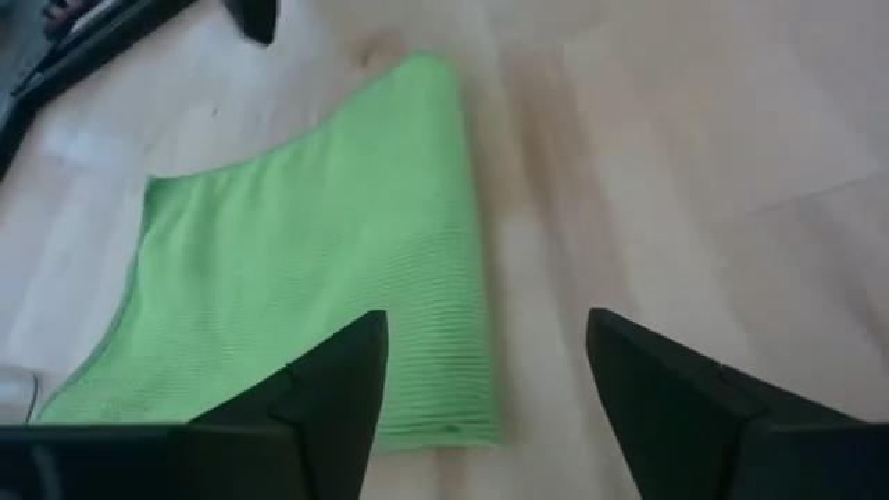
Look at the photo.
- Should the jaws be shifted right to match up with the towel @ (320, 278)?
- No.
- How far ahead of your fingertips is the towel @ (320, 278), counting only the way the gripper faces?
- 77 millimeters.
